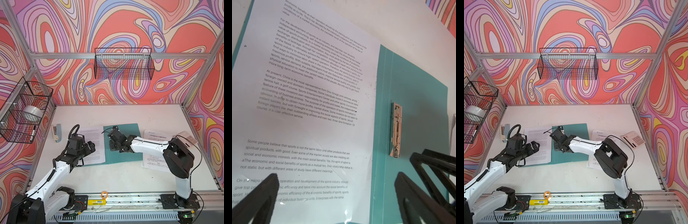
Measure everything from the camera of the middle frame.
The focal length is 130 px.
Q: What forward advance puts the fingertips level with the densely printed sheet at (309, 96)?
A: 4 in
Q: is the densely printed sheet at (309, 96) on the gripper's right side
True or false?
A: false
